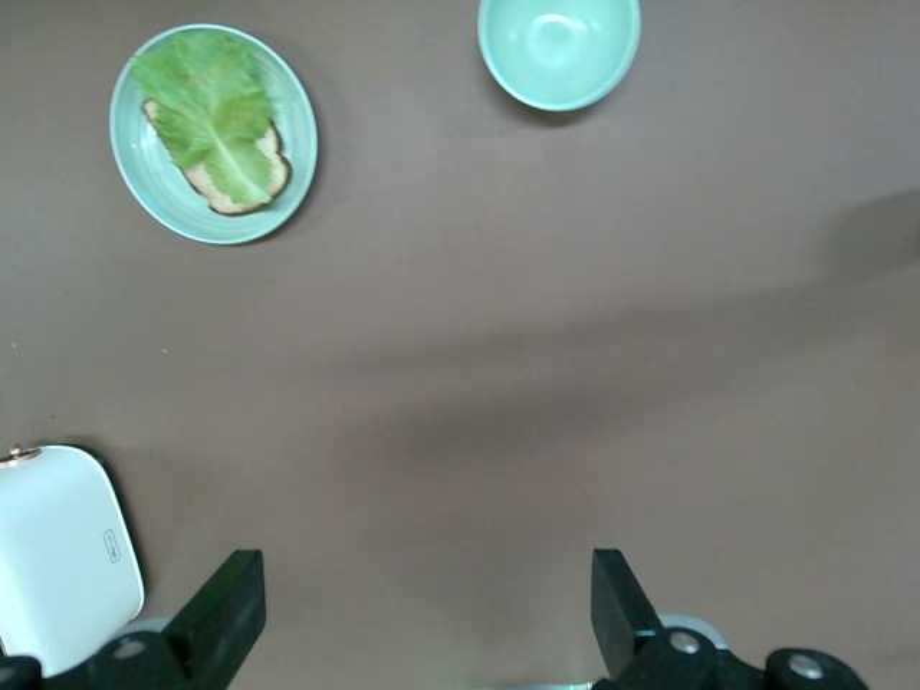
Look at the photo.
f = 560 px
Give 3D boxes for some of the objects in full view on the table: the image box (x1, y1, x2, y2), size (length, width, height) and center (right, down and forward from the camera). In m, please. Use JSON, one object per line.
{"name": "light green plate", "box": [109, 24, 318, 244], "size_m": [0.199, 0.196, 0.023], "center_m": [-0.239, -0.202, 0.547]}

